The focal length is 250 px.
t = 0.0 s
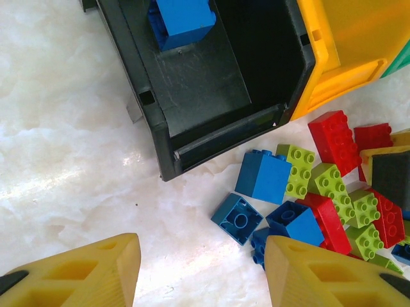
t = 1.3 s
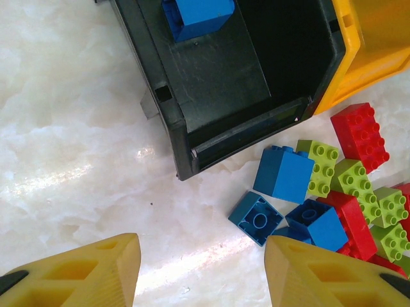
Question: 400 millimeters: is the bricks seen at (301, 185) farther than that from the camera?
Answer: No.

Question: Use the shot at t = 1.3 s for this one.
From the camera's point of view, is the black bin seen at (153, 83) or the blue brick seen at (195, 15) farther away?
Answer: The blue brick.

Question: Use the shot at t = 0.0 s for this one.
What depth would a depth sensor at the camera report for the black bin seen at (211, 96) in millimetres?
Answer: About 226 millimeters.

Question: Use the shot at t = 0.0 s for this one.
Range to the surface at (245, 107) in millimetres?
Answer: About 237 millimeters.

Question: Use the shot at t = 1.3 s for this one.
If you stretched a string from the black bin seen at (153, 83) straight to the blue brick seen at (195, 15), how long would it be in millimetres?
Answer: About 79 millimeters.

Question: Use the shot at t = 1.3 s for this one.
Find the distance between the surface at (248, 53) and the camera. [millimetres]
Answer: About 217 millimeters.

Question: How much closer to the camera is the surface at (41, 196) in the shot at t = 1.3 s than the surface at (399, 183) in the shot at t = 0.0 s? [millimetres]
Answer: 43 millimeters.

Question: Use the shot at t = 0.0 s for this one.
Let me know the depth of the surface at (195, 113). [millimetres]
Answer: About 222 millimeters.

